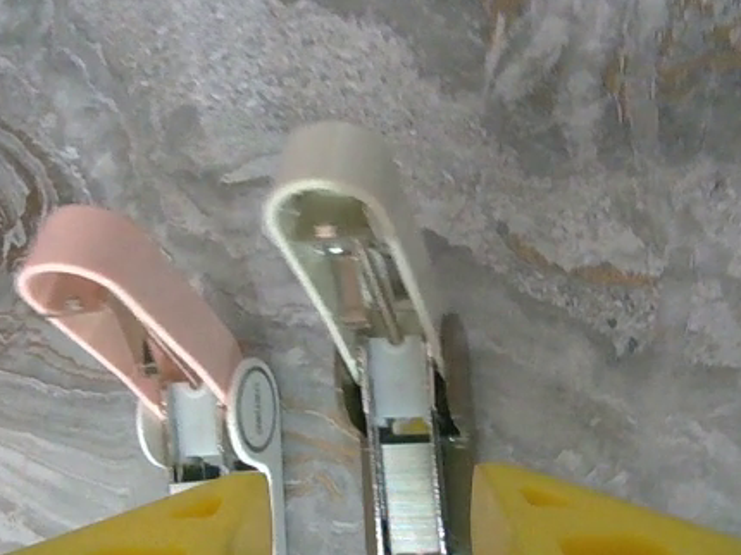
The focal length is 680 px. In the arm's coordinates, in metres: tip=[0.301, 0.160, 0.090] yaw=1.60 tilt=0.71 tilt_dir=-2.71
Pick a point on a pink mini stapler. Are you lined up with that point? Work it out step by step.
Pink mini stapler: pixel (95, 274)
Where the gripper would land, going straight down: (459, 455)
Offset right in the picture ≈ -0.054 m
Offset up in the picture ≈ 0.037 m
Picture right, in the arm's axes = (cos(yaw), sin(yaw)) = (cos(1.60), sin(1.60)) = (-0.029, 1.000)
Picture up, in the arm's axes = (-sin(yaw), cos(yaw)) = (-1.000, -0.029)
Move = offset right × picture right + offset up × picture up = -0.054 × (-0.029, 1.000) + 0.037 × (-1.000, -0.029) = (-0.035, -0.055) m
Goal = tip + move = (0.301, 0.160) + (-0.035, -0.055) = (0.266, 0.105) m
Length of the move = √((-0.035)² + (-0.055)²) = 0.065 m
Lined up (within 0.02 m)? 0.065 ≥ 0.02, so no
